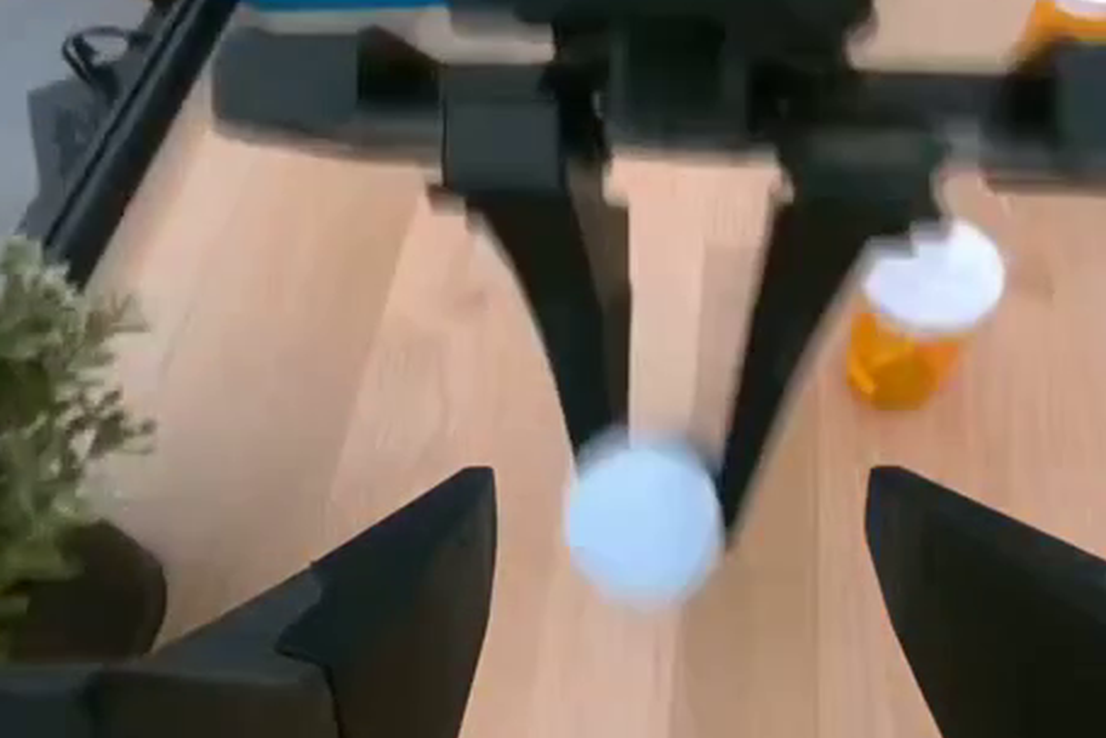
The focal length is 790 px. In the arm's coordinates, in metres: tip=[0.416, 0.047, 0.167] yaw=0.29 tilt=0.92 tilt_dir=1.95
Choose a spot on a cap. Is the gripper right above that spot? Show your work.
Cap: at (646, 520)
Going straight down, the gripper lands at: (693, 557)
Offset right in the picture ≈ -0.007 m
Offset up in the picture ≈ 0.006 m
Picture right, in the arm's axes = (cos(yaw), sin(yaw)) = (cos(0.29), sin(0.29)) = (0.958, 0.286)
Picture up, in the arm's axes = (-sin(yaw), cos(yaw)) = (-0.286, 0.958)
Move = offset right × picture right + offset up × picture up = -0.007 × (0.958, 0.286) + 0.006 × (-0.286, 0.958) = (-0.008, 0.004) m
Target = tip + move = (0.416, 0.047) + (-0.008, 0.004) = (0.408, 0.051) m
Distance to move = √((-0.008)² + 0.004²) = 0.009 m
Lined up (within 0.02 m)? 0.009 < 0.02, so yes
